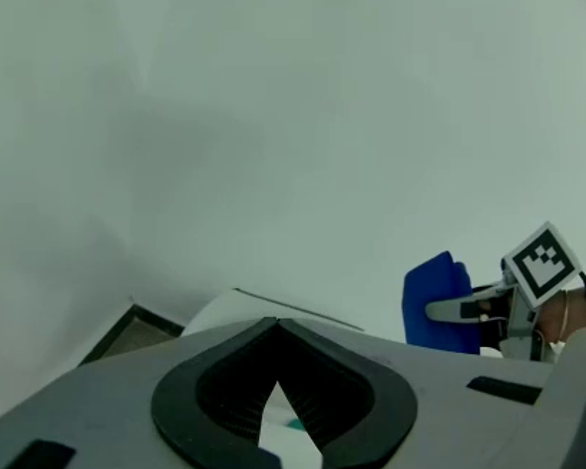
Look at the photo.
how much farther point (x=447, y=230) is than point (x=323, y=53) - 7.0 in
farthest of point (x=439, y=273) and point (x=155, y=210) - Point (x=155, y=210)
point (x=122, y=114) observed depth - 16.9 in
point (x=135, y=86) camera distance - 16.9 in
point (x=211, y=42) distance from viewpoint - 16.4 in
distance from point (x=122, y=114) to point (x=135, y=86) - 3.5 in
